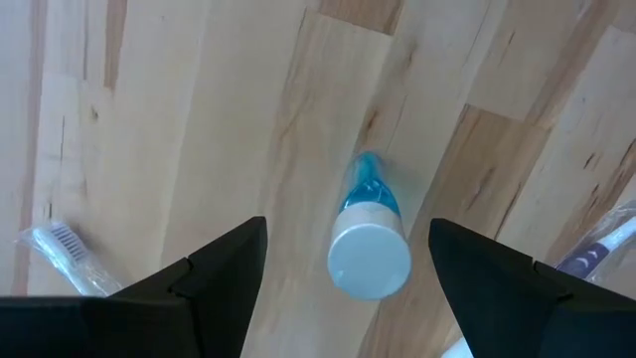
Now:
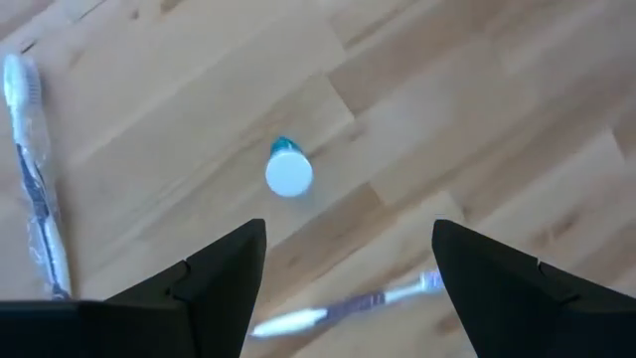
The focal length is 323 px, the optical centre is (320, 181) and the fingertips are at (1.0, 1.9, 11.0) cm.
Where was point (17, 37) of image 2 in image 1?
[37, 208]
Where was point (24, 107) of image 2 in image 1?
[77, 267]
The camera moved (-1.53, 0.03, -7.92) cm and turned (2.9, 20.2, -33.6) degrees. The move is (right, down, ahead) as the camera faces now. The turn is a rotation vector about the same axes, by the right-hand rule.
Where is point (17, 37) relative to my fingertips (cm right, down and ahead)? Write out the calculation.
In image 1: (37, 208)
Lens distortion: small
Without the rotation = (37, 208) rotated by (-2.9, -20.2, 33.6) degrees = (-205, -49)
Disparity in x = -205 - 17 = -222 px
Pixels from centre = -205 - 320 = -525 px
Depth = (focal length * move right - pixels from centre * move ahead) / disparity = (323 * (-1.53) - (-525) * (-7.92)) / (-222) = (-494.19 - 4158) / (-222) = -4652.19 / (-222) = 21.0 cm
Right of the camera ~ -19.9 cm
Down from the camera ~ -9.4 cm
Offset = (right, down, depth) - fingertips = (-19.9, -9.4, 21.0) - (1.0, 1.9, 11.0) = (-20.9, -11.3, 10.0) cm
Between the fingers? no
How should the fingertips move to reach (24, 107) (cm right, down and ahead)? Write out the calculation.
In image 1: (77, 267)
Lens distortion: small
Without the rotation = (77, 267) rotated by (-2.9, -20.2, 33.6) degrees = (-196, 62)
Disparity in x = -196 - 24 = -220 px
Pixels from centre = -196 - 320 = -516 px
Depth = (focal length * move right - pixels from centre * move ahead) / disparity = (323 * (-1.53) - (-516) * (-7.92)) / (-220) = (-494.19 - 4086.72) / (-220) = -4580.91 / (-220) = 20.8 cm
Right of the camera ~ -19.3 cm
Down from the camera ~ -4.8 cm
Offset = (right, down, depth) - fingertips = (-19.3, -4.8, 20.8) - (1.0, 1.9, 11.0) = (-20.3, -6.7, 9.8) cm
Between the fingers? no
